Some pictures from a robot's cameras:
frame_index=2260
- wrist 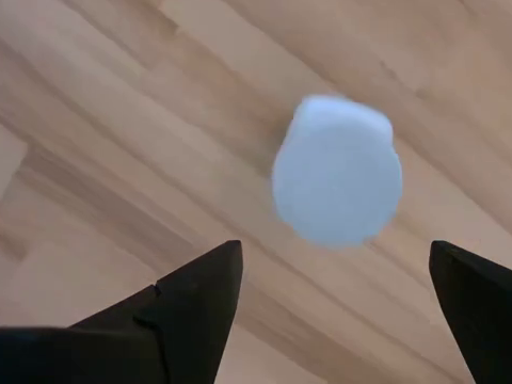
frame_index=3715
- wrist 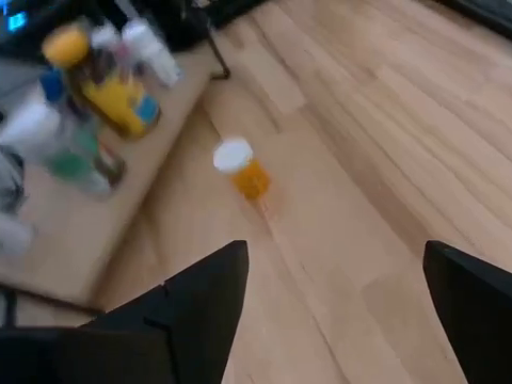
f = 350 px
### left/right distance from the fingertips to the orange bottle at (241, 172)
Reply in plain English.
The lateral move that lines the hand up with the orange bottle at (241, 172) is 0.084 meters left.

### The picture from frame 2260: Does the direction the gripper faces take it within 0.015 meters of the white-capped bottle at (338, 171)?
No

